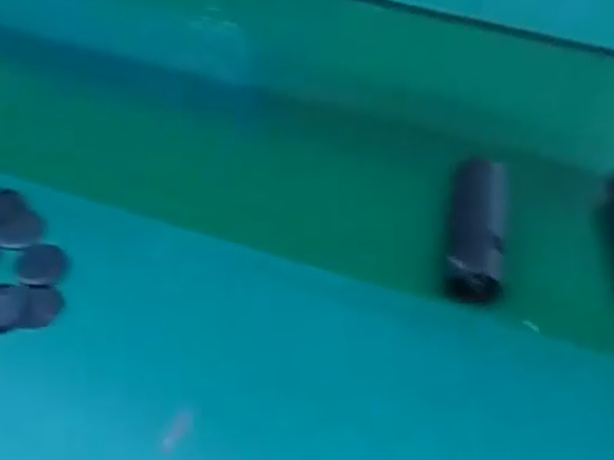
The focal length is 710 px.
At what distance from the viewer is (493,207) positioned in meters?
0.759

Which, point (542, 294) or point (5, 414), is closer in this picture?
point (5, 414)

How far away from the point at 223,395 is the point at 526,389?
0.983 feet

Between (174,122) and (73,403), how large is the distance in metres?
0.302

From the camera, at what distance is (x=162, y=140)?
2.456ft

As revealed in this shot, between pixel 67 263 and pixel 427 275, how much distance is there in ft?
1.199

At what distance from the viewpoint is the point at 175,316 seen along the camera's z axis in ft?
2.321

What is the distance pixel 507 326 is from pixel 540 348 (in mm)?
39

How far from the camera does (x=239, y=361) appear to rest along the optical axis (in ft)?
2.303

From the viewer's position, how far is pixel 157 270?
2.364ft

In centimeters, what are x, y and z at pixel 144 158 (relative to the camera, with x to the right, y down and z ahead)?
(-17.0, -7.5, 74.4)

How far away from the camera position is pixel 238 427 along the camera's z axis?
0.678 m

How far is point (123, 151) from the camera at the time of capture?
0.742 metres

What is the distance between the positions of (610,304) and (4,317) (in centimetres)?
60.4

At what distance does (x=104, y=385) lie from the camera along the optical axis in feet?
2.203

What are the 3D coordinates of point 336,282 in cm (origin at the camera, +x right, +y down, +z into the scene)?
(2.9, 5.3, 71.6)

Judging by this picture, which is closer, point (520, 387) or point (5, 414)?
point (5, 414)

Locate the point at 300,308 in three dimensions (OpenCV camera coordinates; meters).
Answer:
(-0.007, 0.079, 0.714)

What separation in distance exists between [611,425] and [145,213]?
529 mm

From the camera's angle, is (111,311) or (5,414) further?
(111,311)

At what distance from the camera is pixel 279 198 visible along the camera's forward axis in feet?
2.432
